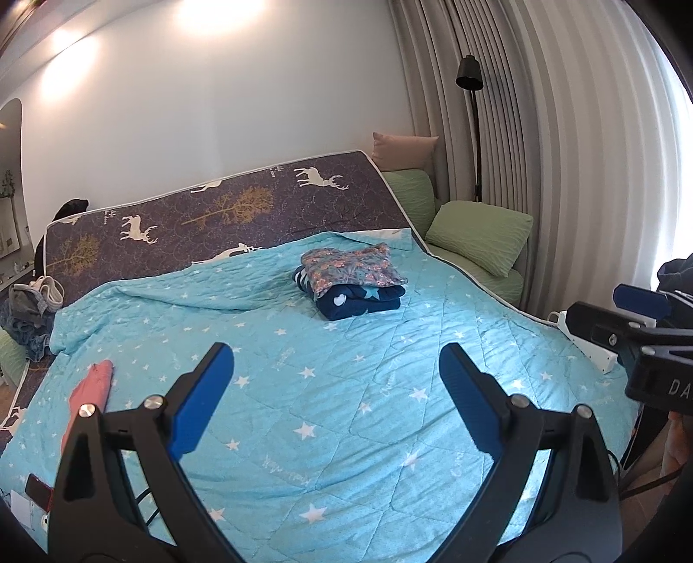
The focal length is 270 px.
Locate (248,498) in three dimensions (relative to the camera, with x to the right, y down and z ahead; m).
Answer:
(-0.100, 0.257, 0.217)

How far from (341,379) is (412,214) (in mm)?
1138

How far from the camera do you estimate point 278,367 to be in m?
0.451

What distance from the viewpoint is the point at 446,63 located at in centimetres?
103.4

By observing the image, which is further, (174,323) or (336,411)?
(174,323)

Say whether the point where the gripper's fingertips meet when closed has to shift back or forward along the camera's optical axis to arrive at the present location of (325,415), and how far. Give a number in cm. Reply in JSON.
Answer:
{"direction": "forward", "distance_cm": 20.7}

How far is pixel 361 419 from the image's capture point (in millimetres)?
325

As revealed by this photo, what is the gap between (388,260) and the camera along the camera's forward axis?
63.2 centimetres

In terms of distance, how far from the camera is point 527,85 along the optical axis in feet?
2.394

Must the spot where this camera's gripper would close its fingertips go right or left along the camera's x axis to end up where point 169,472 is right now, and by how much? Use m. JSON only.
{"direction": "left", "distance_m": 0.040}

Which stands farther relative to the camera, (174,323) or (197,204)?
(197,204)

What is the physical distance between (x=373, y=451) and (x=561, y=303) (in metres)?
1.198

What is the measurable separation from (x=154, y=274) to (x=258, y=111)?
0.969 metres

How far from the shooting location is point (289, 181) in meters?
1.255

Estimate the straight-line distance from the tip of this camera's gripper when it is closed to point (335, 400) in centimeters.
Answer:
27.5

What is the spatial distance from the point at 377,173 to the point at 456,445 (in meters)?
1.321

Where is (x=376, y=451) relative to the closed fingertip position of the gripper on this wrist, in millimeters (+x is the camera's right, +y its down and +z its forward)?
(50, 179, 141)

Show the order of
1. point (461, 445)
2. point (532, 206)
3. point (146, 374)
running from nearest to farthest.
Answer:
point (461, 445)
point (146, 374)
point (532, 206)

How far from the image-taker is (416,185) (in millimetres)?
1369

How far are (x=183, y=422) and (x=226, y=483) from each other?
0.281 meters

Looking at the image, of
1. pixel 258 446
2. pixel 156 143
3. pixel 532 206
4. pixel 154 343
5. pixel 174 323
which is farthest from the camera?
pixel 156 143

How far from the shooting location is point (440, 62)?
3.473 feet

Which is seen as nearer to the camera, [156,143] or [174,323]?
[174,323]

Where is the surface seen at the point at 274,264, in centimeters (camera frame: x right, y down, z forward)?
(-21.8, -4.0, 95.4)

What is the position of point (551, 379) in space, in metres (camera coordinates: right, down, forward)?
(0.402, 0.193, 0.347)

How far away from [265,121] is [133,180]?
78.6cm

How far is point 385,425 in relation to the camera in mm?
309
